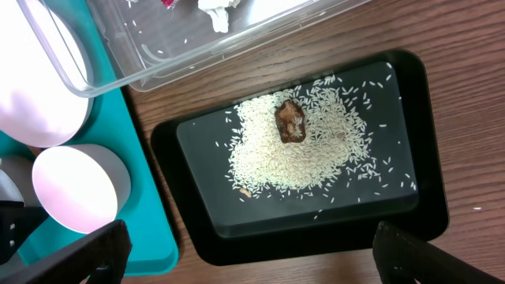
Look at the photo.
> check: width of the black tray at column 265, row 229 < 36 centimetres?
Yep.
> How big is the black tray at column 265, row 229 along its longest side? Reply in plain English.
That's around 27.5 centimetres.
> I'd like to know the distance between the teal tray at column 107, row 130 and the black tray at column 265, row 229. Reply in plain English.
Somewhere around 24.2 centimetres.
